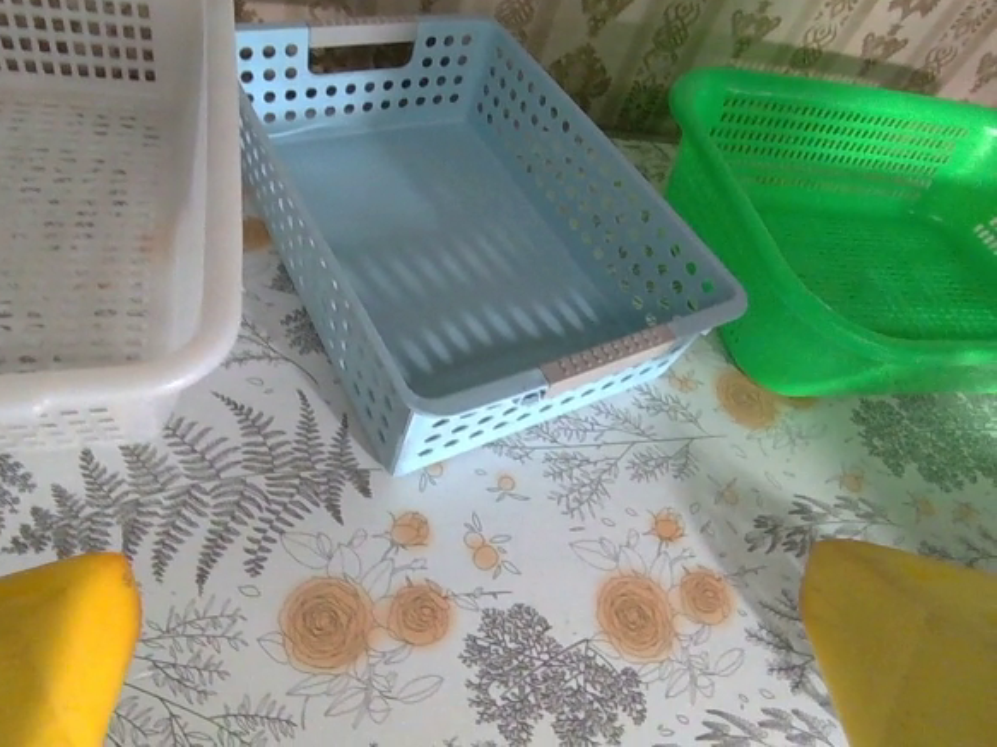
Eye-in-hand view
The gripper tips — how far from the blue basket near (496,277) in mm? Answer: The gap is 352 millimeters.
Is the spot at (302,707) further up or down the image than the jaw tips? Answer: The spot at (302,707) is further down in the image.
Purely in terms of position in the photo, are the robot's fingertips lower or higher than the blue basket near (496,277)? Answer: The robot's fingertips are lower in the photo.
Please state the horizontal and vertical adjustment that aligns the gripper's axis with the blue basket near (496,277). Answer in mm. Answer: Shift 24 millimeters to the right and 84 millimeters down.
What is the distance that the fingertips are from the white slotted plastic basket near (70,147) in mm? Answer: Distance is 438 millimeters.
